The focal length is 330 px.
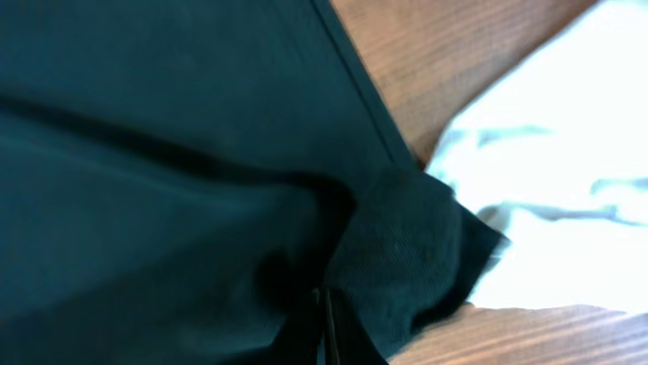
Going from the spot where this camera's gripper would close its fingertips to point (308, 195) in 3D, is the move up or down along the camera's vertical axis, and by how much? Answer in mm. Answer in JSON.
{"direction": "up", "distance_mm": 28}

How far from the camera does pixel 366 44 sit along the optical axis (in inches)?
6.11

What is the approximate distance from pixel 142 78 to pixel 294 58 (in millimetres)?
78

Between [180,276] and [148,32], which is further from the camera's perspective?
[180,276]

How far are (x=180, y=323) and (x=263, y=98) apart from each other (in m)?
0.145

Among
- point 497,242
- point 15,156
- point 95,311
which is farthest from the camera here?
point 95,311

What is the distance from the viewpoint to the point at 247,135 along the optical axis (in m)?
0.169

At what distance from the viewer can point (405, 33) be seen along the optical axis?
0.152m

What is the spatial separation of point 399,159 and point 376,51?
5.4 cm

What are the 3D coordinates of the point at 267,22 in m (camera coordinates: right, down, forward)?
(-0.025, -0.076, 0.156)

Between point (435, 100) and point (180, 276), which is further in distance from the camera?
point (180, 276)

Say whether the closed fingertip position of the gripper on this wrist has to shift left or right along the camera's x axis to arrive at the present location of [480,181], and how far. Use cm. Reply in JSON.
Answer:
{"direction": "right", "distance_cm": 7.3}

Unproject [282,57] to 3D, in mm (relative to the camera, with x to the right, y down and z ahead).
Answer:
(-19, -60, 160)

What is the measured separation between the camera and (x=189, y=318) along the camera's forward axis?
0.198 meters

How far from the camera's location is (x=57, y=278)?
203 millimetres

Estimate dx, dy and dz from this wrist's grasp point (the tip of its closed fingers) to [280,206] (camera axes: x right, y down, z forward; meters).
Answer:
(-0.021, -0.021, 0.082)

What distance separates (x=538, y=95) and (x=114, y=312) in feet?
0.863

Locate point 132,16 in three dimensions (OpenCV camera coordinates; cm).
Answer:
(-9.2, -8.0, 15.9)

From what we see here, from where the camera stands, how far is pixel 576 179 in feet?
0.479

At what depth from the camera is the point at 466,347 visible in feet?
0.624

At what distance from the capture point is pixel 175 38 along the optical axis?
0.525 feet

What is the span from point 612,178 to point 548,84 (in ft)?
0.167

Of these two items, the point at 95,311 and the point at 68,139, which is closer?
the point at 68,139

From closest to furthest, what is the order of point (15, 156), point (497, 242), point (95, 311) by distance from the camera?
1. point (497, 242)
2. point (15, 156)
3. point (95, 311)

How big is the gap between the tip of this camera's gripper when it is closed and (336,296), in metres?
0.015

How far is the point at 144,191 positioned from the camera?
0.597 feet
